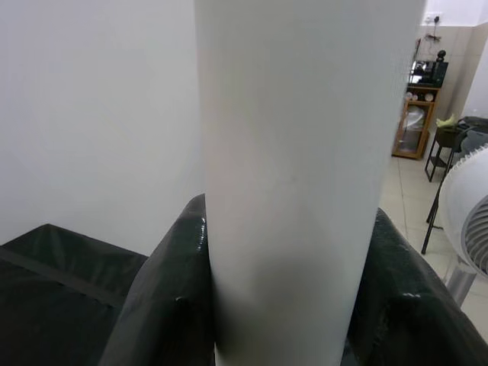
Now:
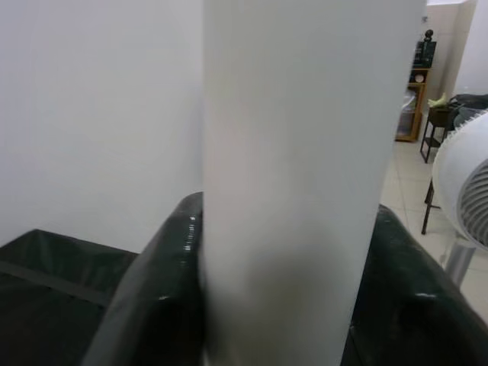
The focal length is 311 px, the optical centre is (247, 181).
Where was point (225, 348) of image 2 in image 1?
moved
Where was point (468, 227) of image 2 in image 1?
[471, 255]
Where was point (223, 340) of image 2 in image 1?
moved
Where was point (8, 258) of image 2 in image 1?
[22, 251]
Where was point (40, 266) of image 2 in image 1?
[52, 261]
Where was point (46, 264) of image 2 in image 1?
[58, 260]
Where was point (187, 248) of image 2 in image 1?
on the gripper
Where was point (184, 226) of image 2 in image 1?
on the gripper
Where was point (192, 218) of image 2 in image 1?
on the gripper
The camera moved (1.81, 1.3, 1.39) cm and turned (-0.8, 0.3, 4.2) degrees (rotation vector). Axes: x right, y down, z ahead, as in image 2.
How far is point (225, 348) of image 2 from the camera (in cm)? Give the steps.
In image 1: it moved, so can't triangulate
Depth by eye ≈ 6.4 cm
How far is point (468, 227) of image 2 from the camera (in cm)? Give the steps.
In image 1: (471, 255)
Lens distortion: small
With the camera's turn undone = (471, 255) rotated by (0.8, -0.3, -4.2) degrees = (473, 234)
Disparity in y = 234 - 227 = 7 px, too small to triangulate
Depth by eye ≈ 59.1 cm
